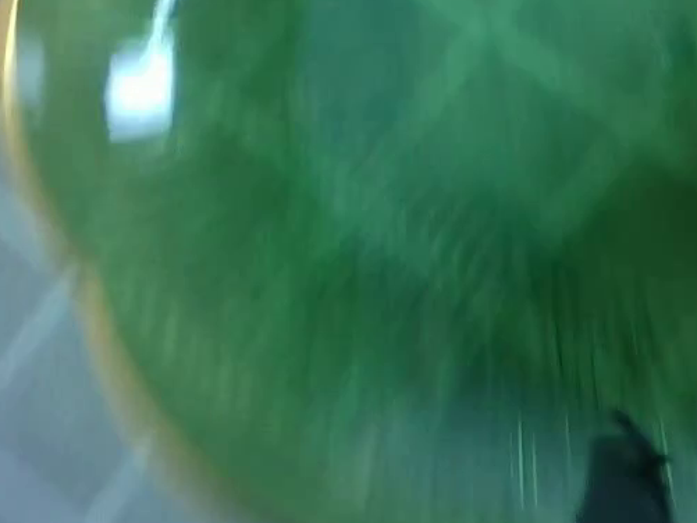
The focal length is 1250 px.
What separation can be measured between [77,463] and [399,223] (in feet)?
0.303

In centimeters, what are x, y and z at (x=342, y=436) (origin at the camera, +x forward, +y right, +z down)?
(26.4, -0.1, 3.6)

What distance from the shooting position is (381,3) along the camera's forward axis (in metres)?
0.285

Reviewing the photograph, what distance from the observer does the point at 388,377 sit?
0.271 m

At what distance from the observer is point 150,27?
27.2 centimetres

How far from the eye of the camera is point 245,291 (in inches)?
10.76

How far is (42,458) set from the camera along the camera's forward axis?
303 mm

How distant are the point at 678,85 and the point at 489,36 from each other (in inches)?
1.75

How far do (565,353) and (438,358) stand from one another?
2.7 cm

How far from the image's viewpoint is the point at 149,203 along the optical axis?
269 mm

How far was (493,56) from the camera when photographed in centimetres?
28.0

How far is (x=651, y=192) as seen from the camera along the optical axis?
0.263m

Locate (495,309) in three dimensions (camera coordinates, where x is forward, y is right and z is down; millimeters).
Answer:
(270, 32, 10)

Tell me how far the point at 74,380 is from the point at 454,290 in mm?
91

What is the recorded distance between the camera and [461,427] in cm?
26.5

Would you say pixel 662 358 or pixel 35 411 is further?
pixel 35 411

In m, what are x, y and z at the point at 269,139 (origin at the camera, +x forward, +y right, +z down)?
(0.283, -0.017, -0.027)

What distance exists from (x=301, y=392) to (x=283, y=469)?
0.018m

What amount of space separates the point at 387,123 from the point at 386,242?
0.027 m
